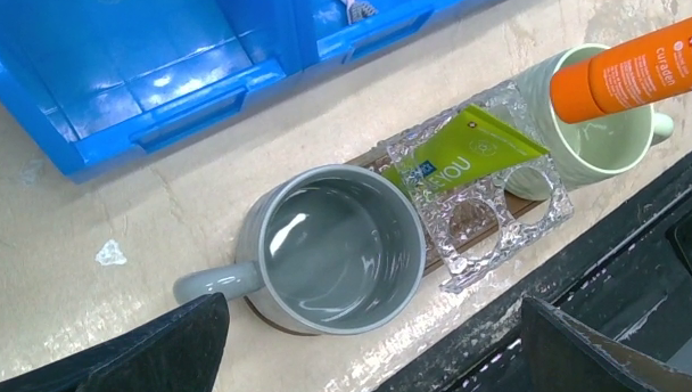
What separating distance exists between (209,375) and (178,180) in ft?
0.779

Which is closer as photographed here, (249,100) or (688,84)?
(688,84)

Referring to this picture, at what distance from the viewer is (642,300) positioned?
1.432 ft

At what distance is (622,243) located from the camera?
0.448 metres

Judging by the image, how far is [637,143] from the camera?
332mm

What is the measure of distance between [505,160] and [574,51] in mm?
130

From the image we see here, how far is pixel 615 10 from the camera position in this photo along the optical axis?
1.597 feet

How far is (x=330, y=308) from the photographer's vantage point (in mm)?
319

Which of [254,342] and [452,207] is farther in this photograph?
[254,342]

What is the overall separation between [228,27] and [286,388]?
26.3cm

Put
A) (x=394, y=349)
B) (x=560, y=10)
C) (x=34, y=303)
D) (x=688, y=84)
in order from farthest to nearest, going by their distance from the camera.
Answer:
(x=560, y=10) → (x=394, y=349) → (x=34, y=303) → (x=688, y=84)

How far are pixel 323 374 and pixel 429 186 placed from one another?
0.170 meters

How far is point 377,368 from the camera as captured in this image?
36.8 centimetres

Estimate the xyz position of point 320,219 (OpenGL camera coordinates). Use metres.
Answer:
(-0.016, -0.016, -0.332)

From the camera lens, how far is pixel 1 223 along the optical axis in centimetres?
32.2

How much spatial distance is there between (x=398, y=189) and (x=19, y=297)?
242 millimetres

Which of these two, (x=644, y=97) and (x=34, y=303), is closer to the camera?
(x=644, y=97)

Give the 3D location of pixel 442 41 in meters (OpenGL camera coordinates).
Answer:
(0.084, 0.133, -0.425)

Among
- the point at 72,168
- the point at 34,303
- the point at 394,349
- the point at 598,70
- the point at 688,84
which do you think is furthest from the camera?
the point at 394,349

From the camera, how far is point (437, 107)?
0.415 m

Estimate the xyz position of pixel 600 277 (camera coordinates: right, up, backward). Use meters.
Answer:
(0.238, -0.076, -0.432)

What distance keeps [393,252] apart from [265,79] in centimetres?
13.5

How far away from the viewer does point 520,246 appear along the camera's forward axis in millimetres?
299
